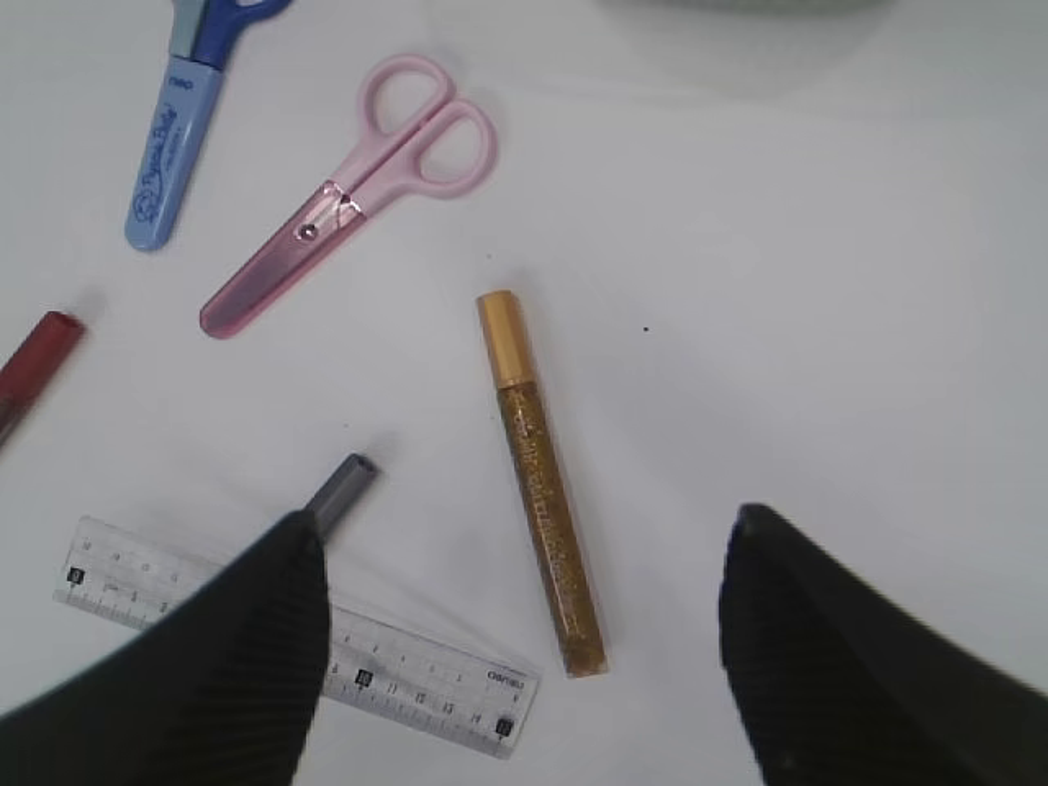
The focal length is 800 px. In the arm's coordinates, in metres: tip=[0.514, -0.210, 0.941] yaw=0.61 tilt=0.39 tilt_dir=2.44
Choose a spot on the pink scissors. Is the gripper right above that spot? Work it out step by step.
Pink scissors: pixel (380, 171)
Going straight down, the gripper lands at: (559, 415)
Gap right in the picture ≈ -0.062 m
Gap up in the picture ≈ 0.085 m
Picture right, in the arm's axes = (cos(yaw), sin(yaw)) = (cos(0.61), sin(0.61)) = (0.820, 0.573)
Picture up, in the arm's axes = (-sin(yaw), cos(yaw)) = (-0.573, 0.820)
Move = gap right × picture right + gap up × picture up = -0.062 × (0.820, 0.573) + 0.085 × (-0.573, 0.820) = (-0.100, 0.034) m
New position = tip + move = (0.514, -0.210) + (-0.100, 0.034) = (0.414, -0.176) m
Distance to move = √((-0.100)² + 0.034²) = 0.106 m
Lined up (within 0.02 m)? 0.106 ≥ 0.02, so no
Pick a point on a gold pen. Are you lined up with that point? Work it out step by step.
Gold pen: pixel (544, 495)
Going straight down, the gripper lands at: (559, 415)
Gap right in the picture ≈ -0.004 m
Gap up in the picture ≈ -0.025 m
Picture right, in the arm's axes = (cos(yaw), sin(yaw)) = (cos(0.61), sin(0.61)) = (0.820, 0.573)
Picture up, in the arm's axes = (-sin(yaw), cos(yaw)) = (-0.573, 0.820)
Move = gap right × picture right + gap up × picture up = -0.004 × (0.820, 0.573) + (-0.025) × (-0.573, 0.820) = (0.011, -0.023) m
New position = tip + move = (0.514, -0.210) + (0.011, -0.023) = (0.525, -0.233) m
Distance to move = √(0.011² + (-0.023)²) = 0.025 m
Lined up (within 0.02 m)? 0.025 ≥ 0.02, so no
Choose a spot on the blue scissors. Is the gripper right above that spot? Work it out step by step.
Blue scissors: pixel (184, 118)
Going straight down, the gripper lands at: (559, 415)
Gap right in the picture ≈ -0.131 m
Gap up in the picture ≈ 0.102 m
Picture right, in the arm's axes = (cos(yaw), sin(yaw)) = (cos(0.61), sin(0.61)) = (0.820, 0.573)
Picture up, in the arm's axes = (-sin(yaw), cos(yaw)) = (-0.573, 0.820)
Move = gap right × picture right + gap up × picture up = -0.131 × (0.820, 0.573) + 0.102 × (-0.573, 0.820) = (-0.166, 0.009) m
New position = tip + move = (0.514, -0.210) + (-0.166, 0.009) = (0.348, -0.201) m
Distance to move = √((-0.166)² + 0.009²) = 0.166 m
Lined up (within 0.02 m)? 0.166 ≥ 0.02, so no
